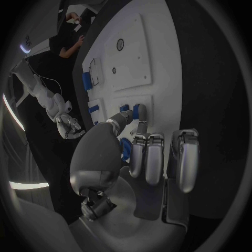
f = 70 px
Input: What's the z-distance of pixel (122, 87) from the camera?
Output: Approximately 14.4 cm.
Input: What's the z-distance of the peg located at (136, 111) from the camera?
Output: Approximately 12.0 cm.
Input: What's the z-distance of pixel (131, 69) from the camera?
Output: Approximately 11.4 cm.
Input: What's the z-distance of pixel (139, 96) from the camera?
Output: Approximately 12.6 cm.
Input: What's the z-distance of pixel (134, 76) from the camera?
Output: Approximately 11.6 cm.
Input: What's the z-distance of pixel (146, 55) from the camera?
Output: Approximately 8.8 cm.
